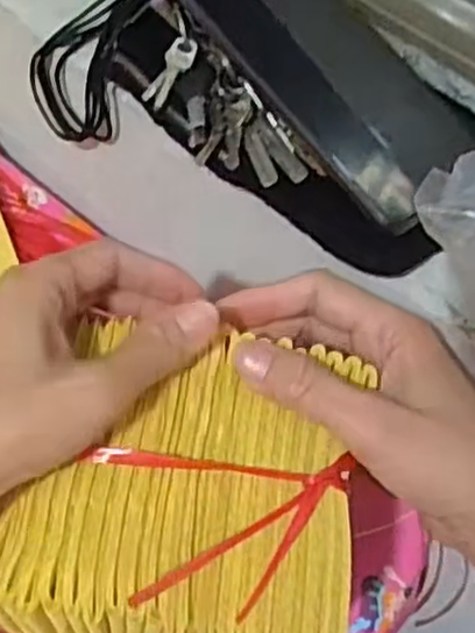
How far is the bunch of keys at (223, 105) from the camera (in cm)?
38.9
